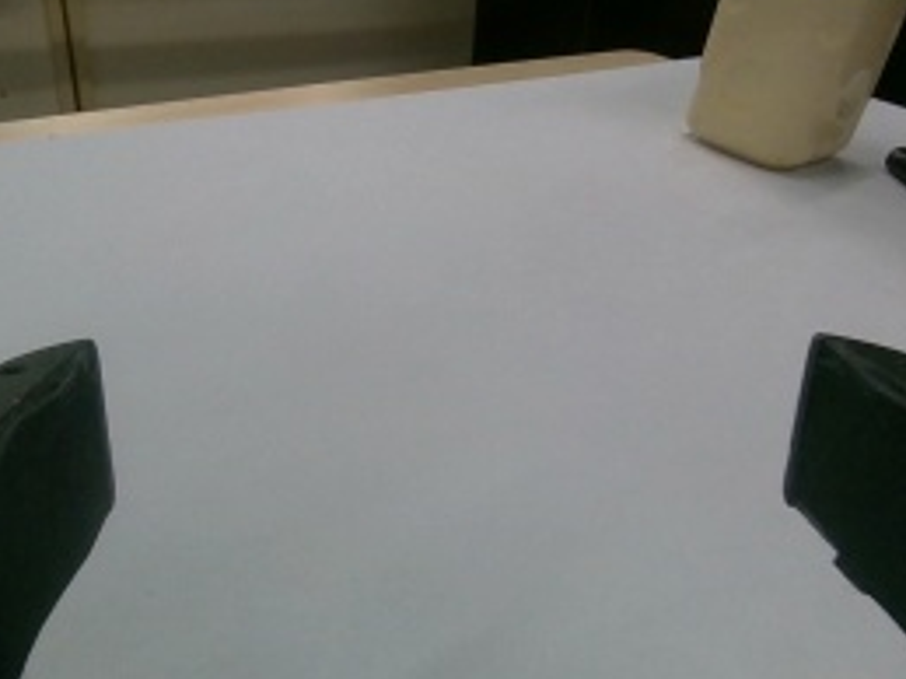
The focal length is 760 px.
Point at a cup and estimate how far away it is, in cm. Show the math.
Pixel: (809, 15)
Opposite edges: (710, 26), (876, 81)
Span in the image = sqrt((876 - 710)^2 + (81 - 26)^2) = 175 px
Actual span ≈ 9.8 cm
Depth = focal length * actual span / span in the image = 760 * 9.8 / 175 = 42.6 cm
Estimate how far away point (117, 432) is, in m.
0.225
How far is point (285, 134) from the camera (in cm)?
43.7
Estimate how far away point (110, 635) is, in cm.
17.1
